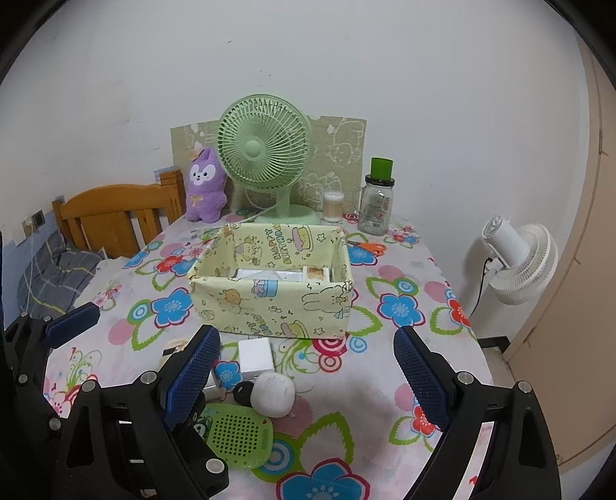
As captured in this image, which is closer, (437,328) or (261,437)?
(261,437)

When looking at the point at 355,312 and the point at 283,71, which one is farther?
the point at 283,71

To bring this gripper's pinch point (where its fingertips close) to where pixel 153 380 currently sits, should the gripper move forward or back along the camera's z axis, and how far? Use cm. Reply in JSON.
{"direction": "back", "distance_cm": 6.3}

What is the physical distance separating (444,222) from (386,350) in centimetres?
57.9

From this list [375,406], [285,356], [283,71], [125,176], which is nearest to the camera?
[375,406]

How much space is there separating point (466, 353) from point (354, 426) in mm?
200

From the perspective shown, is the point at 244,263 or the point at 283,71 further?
the point at 283,71

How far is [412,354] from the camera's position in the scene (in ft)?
0.299

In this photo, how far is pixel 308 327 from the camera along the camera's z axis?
28.6 centimetres

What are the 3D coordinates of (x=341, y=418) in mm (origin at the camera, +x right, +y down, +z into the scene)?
(38, 166, 213)

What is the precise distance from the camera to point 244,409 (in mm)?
213

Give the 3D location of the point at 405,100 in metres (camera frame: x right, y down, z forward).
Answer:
(0.273, -0.449, 0.496)

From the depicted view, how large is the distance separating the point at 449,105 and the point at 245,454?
2.804 ft

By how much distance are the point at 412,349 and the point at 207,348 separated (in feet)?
0.301

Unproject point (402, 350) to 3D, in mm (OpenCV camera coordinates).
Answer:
(46, 41, 102)

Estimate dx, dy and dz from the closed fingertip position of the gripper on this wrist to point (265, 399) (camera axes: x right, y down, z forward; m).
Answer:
(-0.042, 0.100, 0.080)

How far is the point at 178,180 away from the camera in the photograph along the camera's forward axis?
0.648 meters

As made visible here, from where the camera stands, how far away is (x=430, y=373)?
7.3 centimetres

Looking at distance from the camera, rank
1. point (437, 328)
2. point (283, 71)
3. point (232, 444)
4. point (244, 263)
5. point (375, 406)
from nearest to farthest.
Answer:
point (232, 444), point (375, 406), point (437, 328), point (244, 263), point (283, 71)

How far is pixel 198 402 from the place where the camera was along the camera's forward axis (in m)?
0.092

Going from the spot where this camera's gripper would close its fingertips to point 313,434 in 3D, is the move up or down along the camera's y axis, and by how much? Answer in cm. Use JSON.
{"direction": "down", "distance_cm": 13.9}

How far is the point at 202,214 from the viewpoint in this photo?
0.614 m

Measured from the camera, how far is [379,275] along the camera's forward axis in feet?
1.412

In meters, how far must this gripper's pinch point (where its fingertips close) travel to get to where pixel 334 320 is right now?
0.157

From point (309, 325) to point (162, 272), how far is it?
13.23 inches

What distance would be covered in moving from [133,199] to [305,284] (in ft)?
2.641

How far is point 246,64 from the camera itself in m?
0.471
